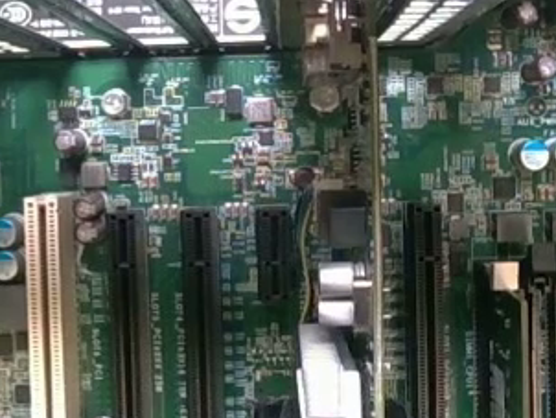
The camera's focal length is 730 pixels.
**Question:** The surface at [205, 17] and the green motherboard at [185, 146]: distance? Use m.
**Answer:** Roughly 0.037 m.

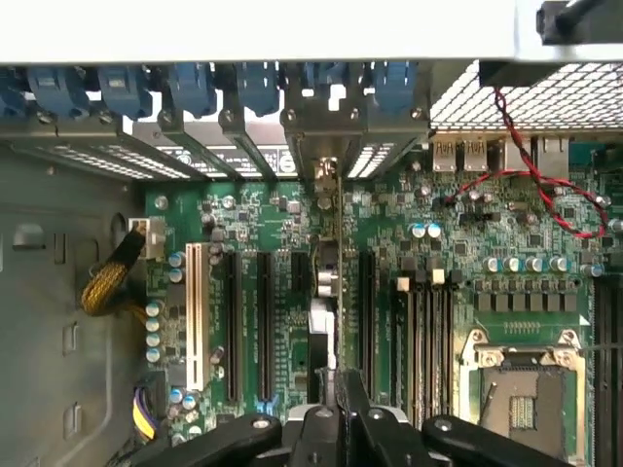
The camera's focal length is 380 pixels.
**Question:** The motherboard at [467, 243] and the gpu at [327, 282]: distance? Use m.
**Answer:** Roughly 0.109 m.

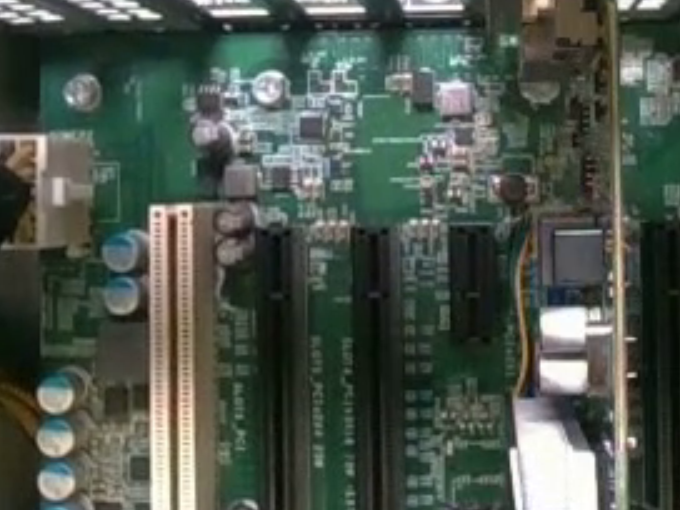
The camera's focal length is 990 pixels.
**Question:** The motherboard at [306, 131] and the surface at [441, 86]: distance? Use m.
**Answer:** Roughly 0.031 m.

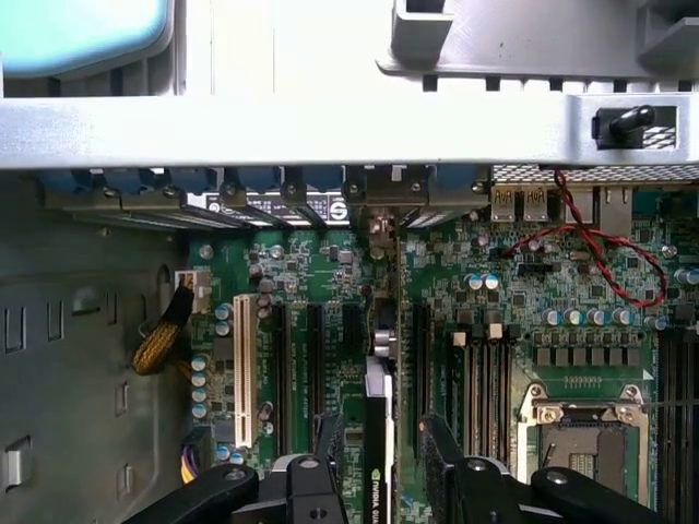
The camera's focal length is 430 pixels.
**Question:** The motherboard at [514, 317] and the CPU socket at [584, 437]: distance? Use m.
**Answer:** Roughly 0.082 m.

